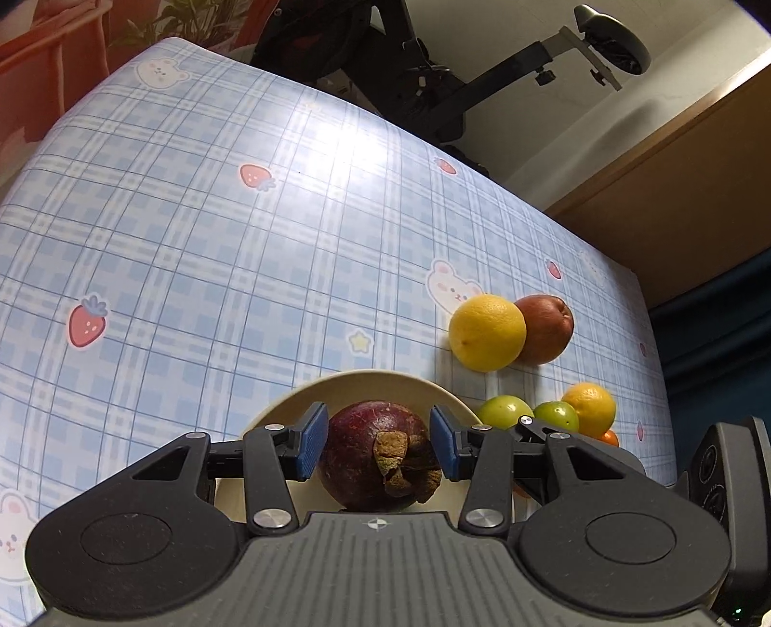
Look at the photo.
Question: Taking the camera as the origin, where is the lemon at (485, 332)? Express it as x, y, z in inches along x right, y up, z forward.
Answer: [2.9, -0.1, 9.1]

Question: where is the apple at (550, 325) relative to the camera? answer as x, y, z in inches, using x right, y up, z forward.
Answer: [5.5, 0.1, 10.4]

